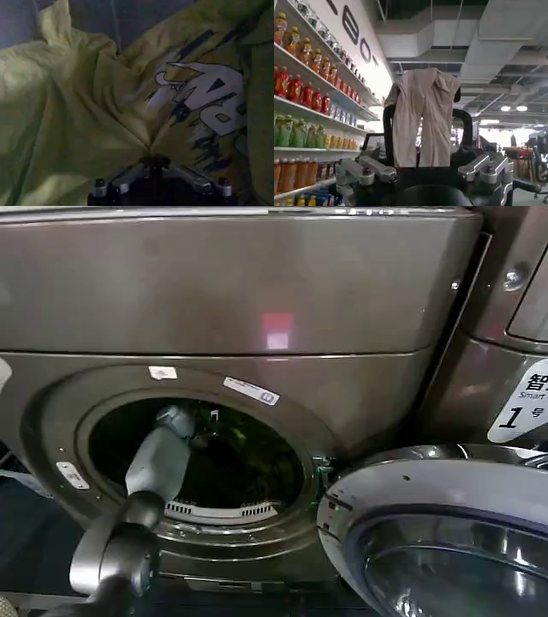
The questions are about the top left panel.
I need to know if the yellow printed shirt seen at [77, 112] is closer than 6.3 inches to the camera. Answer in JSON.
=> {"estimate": false}
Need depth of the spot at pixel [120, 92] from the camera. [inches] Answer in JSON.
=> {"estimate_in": 11.3}
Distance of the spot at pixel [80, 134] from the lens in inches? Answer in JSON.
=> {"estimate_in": 11.3}
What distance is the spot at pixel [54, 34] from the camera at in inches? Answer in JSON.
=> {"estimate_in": 13.8}
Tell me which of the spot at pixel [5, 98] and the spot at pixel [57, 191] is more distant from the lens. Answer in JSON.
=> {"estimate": "spot at pixel [5, 98]"}
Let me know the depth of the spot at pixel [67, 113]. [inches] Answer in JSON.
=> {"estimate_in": 12.0}
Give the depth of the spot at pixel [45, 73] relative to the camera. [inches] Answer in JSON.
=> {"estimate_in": 13.1}
